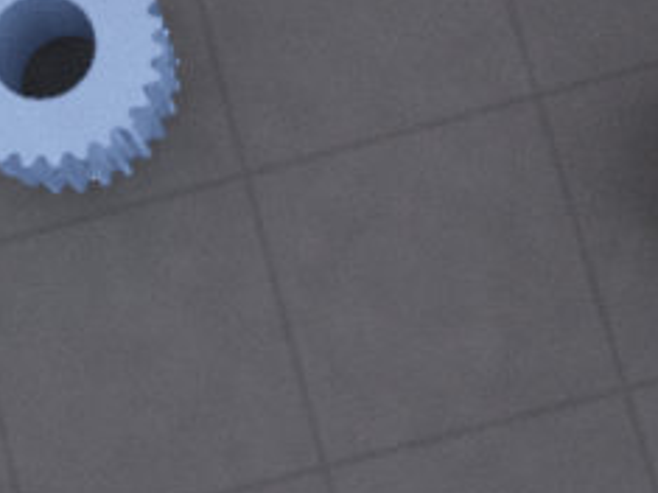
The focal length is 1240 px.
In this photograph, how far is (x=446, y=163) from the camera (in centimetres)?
17.5

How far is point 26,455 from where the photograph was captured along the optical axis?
169mm

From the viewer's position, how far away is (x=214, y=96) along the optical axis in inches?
6.93

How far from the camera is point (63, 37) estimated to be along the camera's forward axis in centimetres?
17.7

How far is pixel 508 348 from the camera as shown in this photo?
0.172 metres

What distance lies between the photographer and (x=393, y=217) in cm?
17.4

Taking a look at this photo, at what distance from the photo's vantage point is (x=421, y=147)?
0.176 metres

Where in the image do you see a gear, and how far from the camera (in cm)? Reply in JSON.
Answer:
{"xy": [40, 12], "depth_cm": 16.5}
